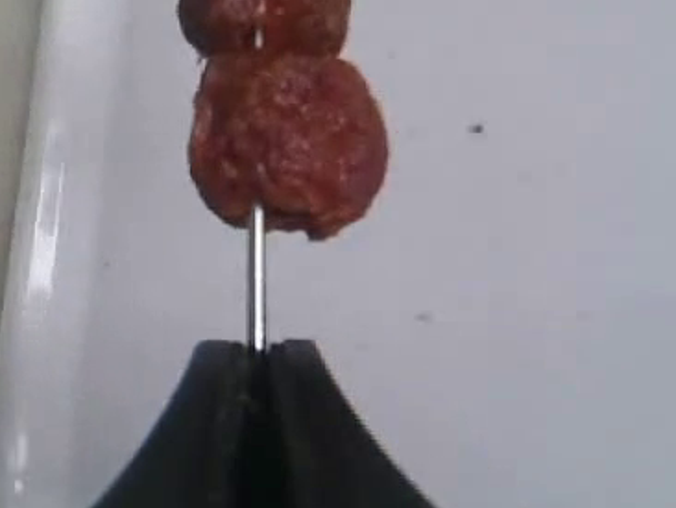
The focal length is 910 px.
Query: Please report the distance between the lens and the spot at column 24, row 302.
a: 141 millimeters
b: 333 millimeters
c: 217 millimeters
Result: c
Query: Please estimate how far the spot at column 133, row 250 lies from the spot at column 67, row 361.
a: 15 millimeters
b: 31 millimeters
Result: b
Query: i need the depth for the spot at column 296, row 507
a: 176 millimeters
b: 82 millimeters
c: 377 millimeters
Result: b
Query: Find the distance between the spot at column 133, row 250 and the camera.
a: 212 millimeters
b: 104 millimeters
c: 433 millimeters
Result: a
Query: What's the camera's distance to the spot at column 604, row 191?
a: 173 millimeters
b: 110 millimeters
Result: a
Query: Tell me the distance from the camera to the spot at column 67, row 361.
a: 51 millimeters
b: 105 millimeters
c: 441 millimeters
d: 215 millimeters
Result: d
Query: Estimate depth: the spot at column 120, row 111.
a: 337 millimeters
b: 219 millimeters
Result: b
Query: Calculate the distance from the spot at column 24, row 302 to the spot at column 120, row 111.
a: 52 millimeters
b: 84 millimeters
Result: a
